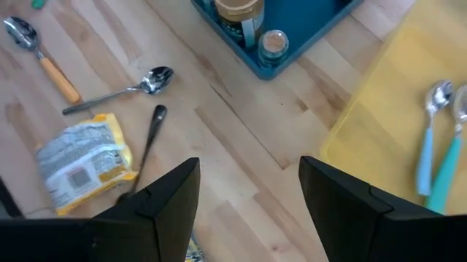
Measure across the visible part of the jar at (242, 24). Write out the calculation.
Physical span ≈ 5.3 cm
Edge pixels: (221, 24), (262, 24)
Span in pixels = 262 - 221 = 41 px
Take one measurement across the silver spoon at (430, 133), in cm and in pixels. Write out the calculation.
Physical span ≈ 14.8 cm
Edge pixels: (417, 192), (442, 81)
Span in pixels = sqrt((442 - 417)^2 + (192 - 81)^2) = 114 px
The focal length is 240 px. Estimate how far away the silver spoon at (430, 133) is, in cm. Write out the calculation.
Distance from the camera = focal length * physical span / span in pixels = 240 * 14.8 / 114 = 31.2 cm
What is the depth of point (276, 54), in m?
0.304
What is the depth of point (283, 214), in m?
0.331
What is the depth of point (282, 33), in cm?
30.0
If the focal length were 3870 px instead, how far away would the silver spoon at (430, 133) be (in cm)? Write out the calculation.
Distance from the camera = focal length * physical span / span in pixels = 3870 * 14.8 / 114 = 502.4 cm
